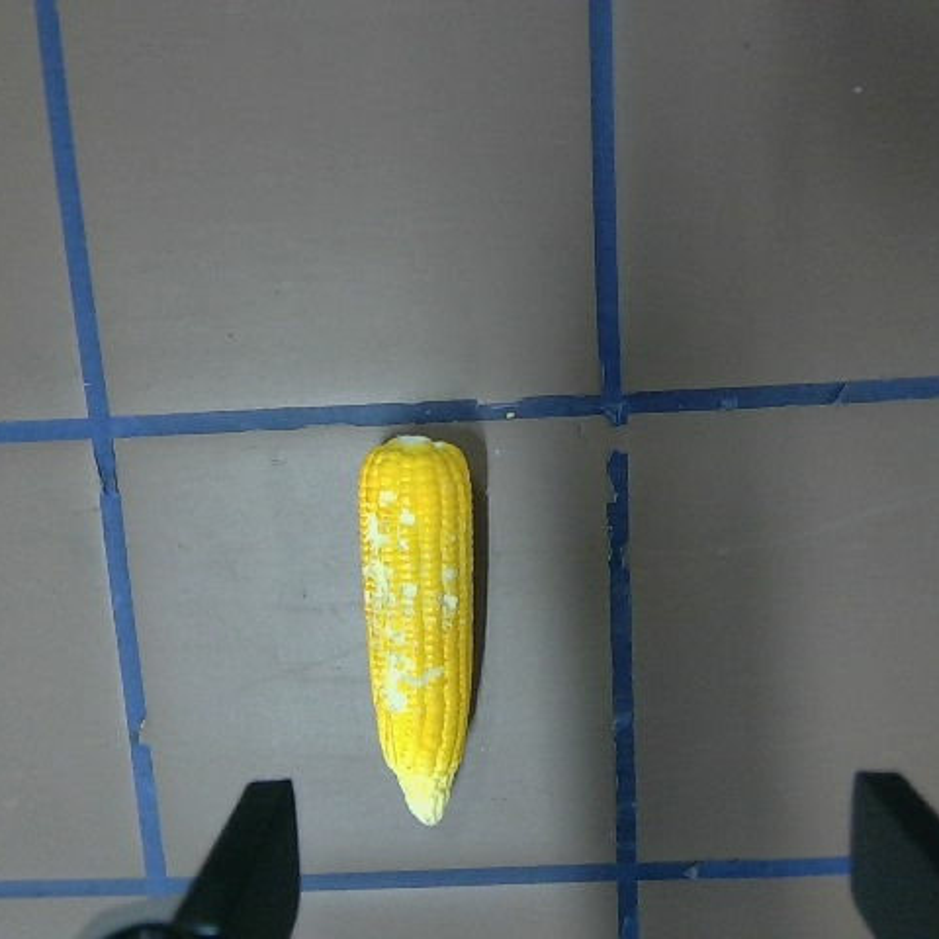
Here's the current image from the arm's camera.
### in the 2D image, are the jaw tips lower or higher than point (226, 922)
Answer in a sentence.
In the 2D image, the jaw tips appear higher than point (226, 922).

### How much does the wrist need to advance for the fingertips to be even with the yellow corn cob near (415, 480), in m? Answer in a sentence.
Along the gripper's pointing direction, the yellow corn cob near (415, 480) lies ahead of the fingertips by 0.222 meters.

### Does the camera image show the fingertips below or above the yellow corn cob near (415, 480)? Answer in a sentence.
The fingertips appear below the yellow corn cob near (415, 480) in the camera image.

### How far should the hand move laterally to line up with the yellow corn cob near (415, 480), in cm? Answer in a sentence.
The horizontal offset in the image from the tool tip to the yellow corn cob near (415, 480) is 4.8 centimeters left.

